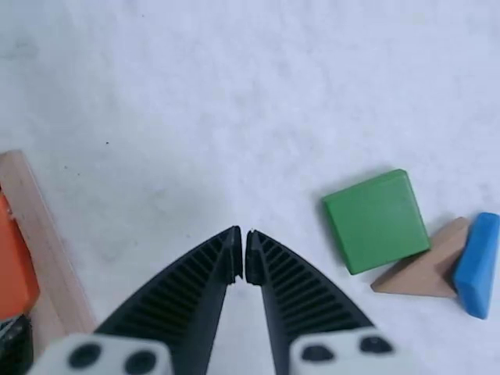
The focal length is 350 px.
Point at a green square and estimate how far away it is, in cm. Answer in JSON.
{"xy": [375, 221], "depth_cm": 15.4}
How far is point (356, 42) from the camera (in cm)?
14.9
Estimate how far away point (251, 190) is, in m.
0.164
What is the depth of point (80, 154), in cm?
16.6
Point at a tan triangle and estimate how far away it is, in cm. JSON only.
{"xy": [426, 269], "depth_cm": 16.0}
